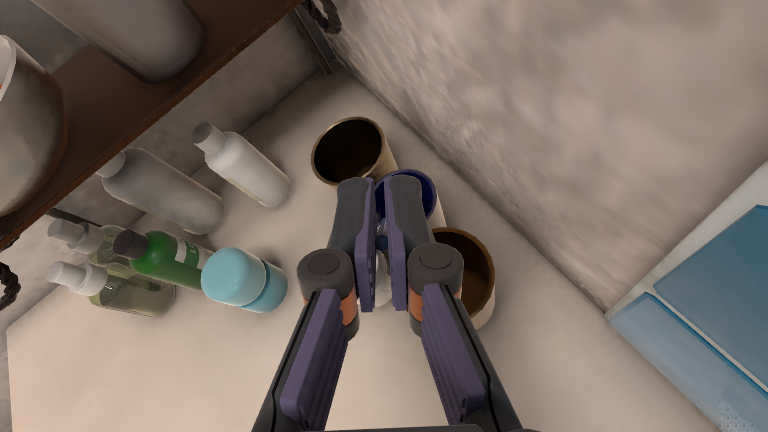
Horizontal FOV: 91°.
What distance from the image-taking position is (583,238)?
0.216m

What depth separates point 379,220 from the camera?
297 millimetres

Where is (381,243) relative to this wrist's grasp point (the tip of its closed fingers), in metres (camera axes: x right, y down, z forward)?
(0.000, 0.006, -0.004)

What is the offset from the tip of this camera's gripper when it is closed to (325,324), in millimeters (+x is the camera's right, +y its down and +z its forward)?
(-12, 22, -48)

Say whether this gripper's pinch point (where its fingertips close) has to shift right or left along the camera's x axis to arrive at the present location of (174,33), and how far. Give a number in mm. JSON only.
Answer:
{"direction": "left", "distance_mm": 129}

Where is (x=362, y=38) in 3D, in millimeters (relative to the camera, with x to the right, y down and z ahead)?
(-18, -145, 313)

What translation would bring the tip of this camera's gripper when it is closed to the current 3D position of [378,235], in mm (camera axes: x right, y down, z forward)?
(-1, 3, -3)

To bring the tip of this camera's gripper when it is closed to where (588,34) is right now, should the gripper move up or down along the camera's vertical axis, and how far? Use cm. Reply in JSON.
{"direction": "up", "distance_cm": 5.6}

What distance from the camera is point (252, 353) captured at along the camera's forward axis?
0.345 meters

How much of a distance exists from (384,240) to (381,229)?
0.022m

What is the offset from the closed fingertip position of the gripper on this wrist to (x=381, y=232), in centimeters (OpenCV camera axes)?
(0.0, 0.3, 0.4)

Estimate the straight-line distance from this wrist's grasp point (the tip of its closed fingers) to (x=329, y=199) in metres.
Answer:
0.255

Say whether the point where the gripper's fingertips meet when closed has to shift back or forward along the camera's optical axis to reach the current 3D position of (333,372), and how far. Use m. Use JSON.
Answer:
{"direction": "back", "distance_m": 0.042}

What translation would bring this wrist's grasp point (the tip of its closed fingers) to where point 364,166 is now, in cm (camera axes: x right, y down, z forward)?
(-1.8, -5.2, 24.1)

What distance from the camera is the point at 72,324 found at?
1.419 ft

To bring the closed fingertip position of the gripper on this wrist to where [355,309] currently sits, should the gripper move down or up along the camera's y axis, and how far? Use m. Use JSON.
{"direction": "down", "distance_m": 0.023}

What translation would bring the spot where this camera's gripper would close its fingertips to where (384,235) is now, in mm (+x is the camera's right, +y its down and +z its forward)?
(1, 3, -3)

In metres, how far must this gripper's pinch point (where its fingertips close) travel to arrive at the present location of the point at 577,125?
0.084
